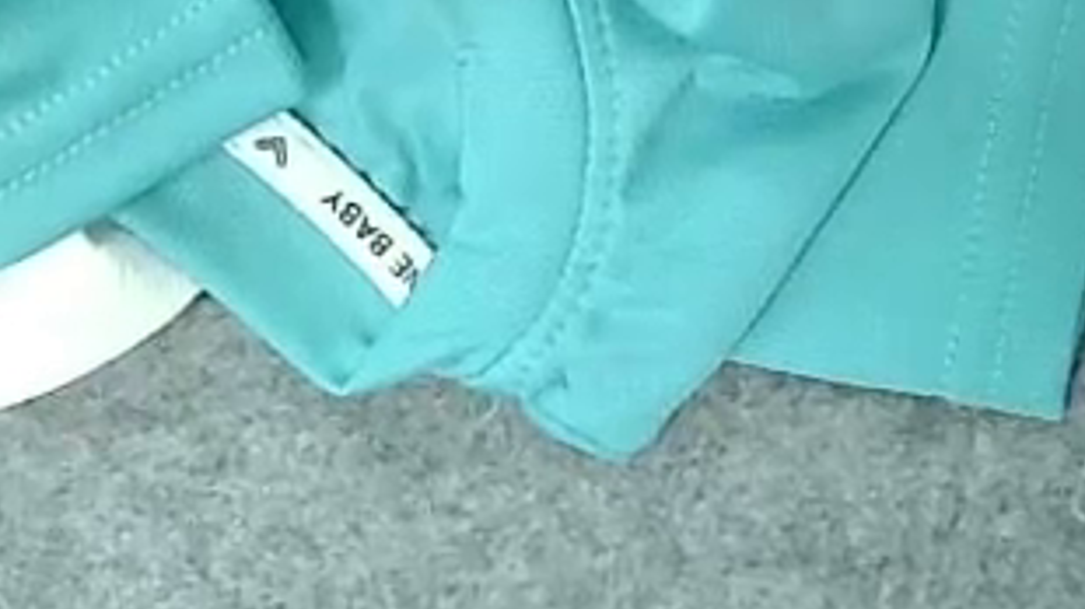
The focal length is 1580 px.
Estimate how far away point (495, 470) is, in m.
0.246
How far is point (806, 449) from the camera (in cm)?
23.8
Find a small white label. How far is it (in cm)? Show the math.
Location: (281, 152)
Edges: (256, 127), (417, 277)
Size in pixels = sqrt((417 - 256)^2 + (277 - 127)^2) = 220 px
Physical size: about 3.1 cm
Distance from the camera = focal length * physical size / size in pixels = 1580 * 3.1 / 220 = 22.3 cm
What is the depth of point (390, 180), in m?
0.235
